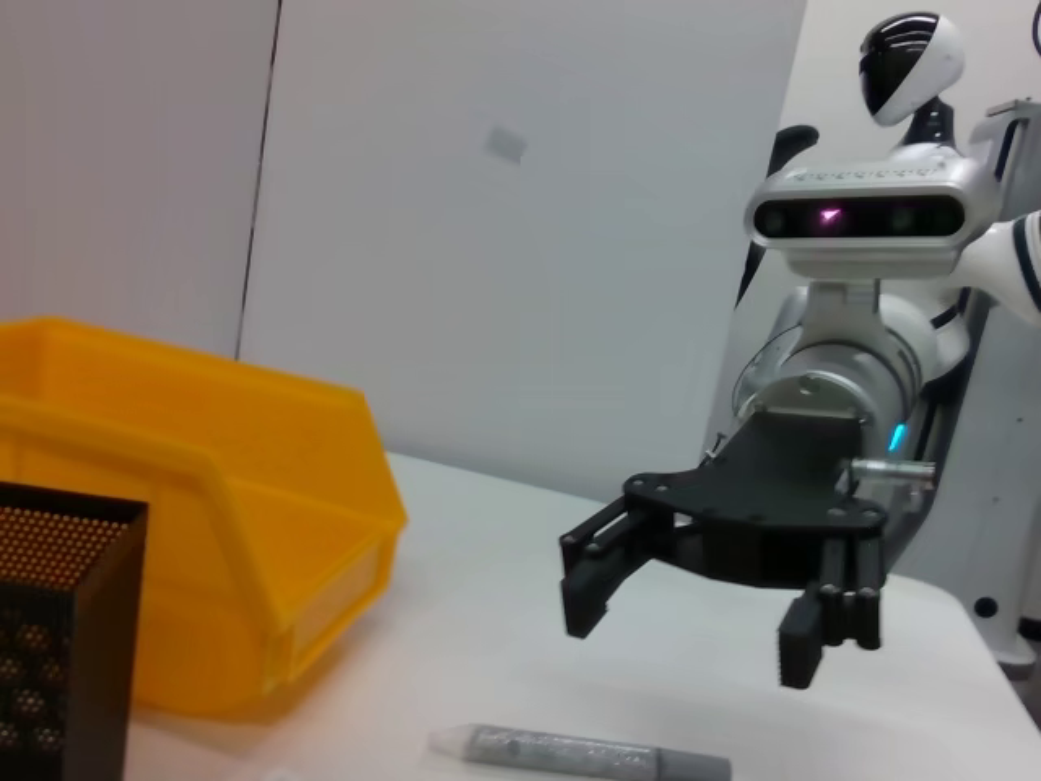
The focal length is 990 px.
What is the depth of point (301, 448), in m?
0.503
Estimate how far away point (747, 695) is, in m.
0.524
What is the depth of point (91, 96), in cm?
58.9
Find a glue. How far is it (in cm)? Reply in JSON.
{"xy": [578, 750], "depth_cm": 42.2}
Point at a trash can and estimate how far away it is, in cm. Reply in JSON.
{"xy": [196, 523], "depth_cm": 38.0}
